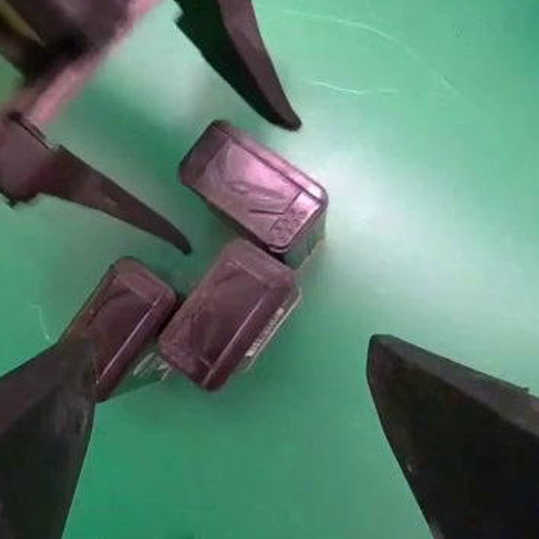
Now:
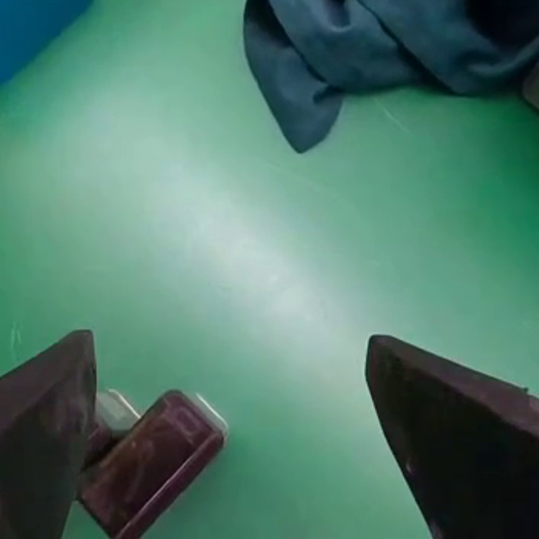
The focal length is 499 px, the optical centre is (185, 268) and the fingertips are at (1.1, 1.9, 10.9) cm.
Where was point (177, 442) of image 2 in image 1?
[248, 286]
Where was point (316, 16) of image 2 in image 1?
out of view
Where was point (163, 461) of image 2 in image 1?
[234, 310]
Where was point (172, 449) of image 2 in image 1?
[243, 295]
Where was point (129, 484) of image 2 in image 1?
[204, 334]
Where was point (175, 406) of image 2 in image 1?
[240, 252]
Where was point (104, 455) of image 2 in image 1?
[175, 312]
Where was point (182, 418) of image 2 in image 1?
[251, 262]
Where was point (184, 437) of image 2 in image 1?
[256, 279]
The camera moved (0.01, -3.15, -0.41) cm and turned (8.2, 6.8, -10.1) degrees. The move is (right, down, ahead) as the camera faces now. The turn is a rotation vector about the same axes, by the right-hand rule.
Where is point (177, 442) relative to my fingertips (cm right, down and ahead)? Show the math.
In image 1: (248, 286)
Lens distortion: small
Without the rotation = (248, 286) rotated by (-8.2, -6.8, 10.1) degrees = (179, 363)
Disparity in y = 363 - 442 = -79 px
Pixels from centre = 363 - 268 = 95 px
Depth = (focal length * move down - pixels from centre * move ahead) / disparity = (499 * (-3.15) - 95 * (-0.41)) / (-79) = (-1571.85 - (-38.95)) / (-79) = -1532.9 / (-79) = 19.4 cm
Right of the camera = (x - centre x) * depth / focal length = (177 - 185) * 19.4 / 499 = -0.3 cm
Down from the camera = (y - centre y) * depth / focal length = (442 - 268) * 19.4 / 499 = 6.8 cm
Offset = (right, down, depth) - fingertips = (-0.3, 6.8, 19.4) - (1.1, 1.9, 10.9) = (-1.4, 4.9, 8.5) cm
Is that point where the fingertips would close? no
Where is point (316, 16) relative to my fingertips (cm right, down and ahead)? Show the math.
In image 1: out of view, so can't triangulate
Estimated depth: about 29.4 cm
Right of the camera: about 7.8 cm
Down from the camera: about -15.0 cm
Offset = (right, down, depth) - fingertips = (7.8, -15.0, 29.4) - (1.1, 1.9, 10.9) = (6.7, -16.9, 18.5) cm
Is that point where the fingertips would close? no
